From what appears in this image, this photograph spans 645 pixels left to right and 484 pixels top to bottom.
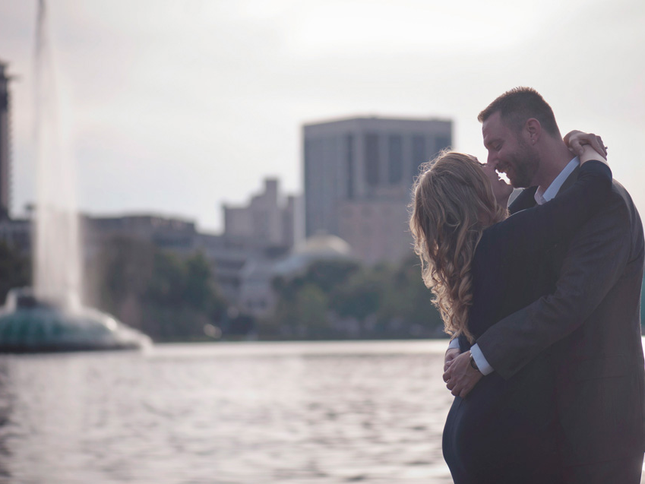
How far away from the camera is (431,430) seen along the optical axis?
1532 cm

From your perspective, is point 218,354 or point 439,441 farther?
point 218,354

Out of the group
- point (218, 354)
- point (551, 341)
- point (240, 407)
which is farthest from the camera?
point (218, 354)

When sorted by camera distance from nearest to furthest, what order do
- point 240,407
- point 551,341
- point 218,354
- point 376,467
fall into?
point 551,341 → point 376,467 → point 240,407 → point 218,354

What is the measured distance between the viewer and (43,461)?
1235 cm

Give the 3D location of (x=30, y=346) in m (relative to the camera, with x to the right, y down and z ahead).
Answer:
(-14.47, 5.15, 56.20)

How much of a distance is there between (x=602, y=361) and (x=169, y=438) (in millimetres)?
11809

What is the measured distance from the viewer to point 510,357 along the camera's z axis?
3.54 m

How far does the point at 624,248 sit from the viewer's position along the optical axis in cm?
358

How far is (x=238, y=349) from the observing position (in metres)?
63.9

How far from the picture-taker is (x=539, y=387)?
3.60 meters

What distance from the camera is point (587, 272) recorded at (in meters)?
3.50

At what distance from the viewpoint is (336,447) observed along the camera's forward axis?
44.6 ft

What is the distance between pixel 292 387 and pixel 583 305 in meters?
23.1

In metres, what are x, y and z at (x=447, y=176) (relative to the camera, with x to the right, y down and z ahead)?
(0.41, -0.21, 3.71)

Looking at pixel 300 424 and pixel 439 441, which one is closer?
pixel 439 441

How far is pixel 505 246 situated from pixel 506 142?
0.44m

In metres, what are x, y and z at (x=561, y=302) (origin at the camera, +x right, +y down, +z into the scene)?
(0.73, 0.18, 3.47)

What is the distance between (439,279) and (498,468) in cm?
64

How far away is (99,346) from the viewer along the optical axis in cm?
5764

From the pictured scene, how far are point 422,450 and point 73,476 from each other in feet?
13.4

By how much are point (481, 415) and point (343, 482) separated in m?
7.01

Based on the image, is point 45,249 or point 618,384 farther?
point 45,249
